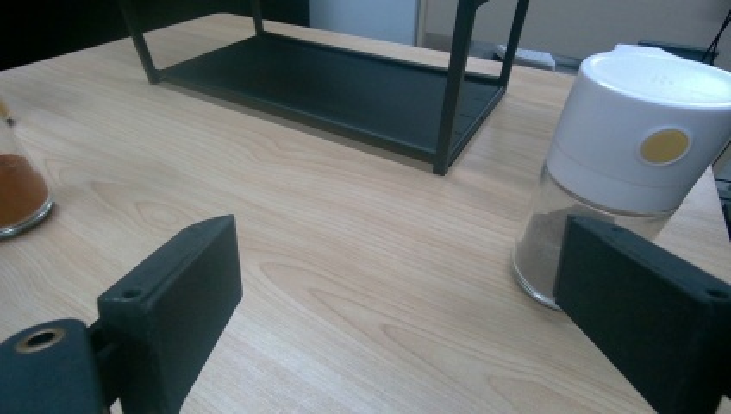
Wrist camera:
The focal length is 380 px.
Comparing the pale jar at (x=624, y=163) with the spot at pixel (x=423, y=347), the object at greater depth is the spot at pixel (x=423, y=347).
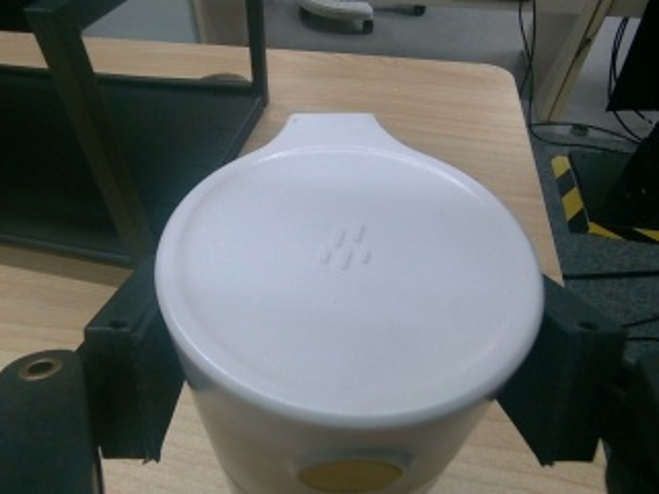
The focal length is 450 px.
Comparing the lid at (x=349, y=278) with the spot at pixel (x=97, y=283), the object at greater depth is the spot at pixel (x=97, y=283).
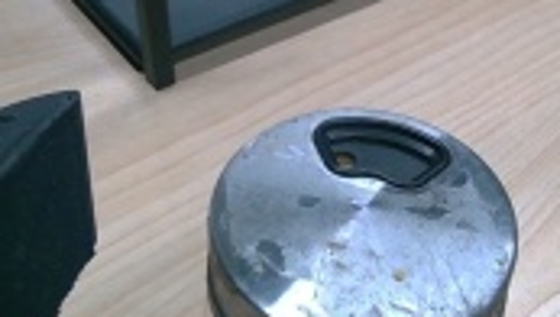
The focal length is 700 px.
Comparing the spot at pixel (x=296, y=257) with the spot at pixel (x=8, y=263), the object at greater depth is the spot at pixel (x=296, y=257).
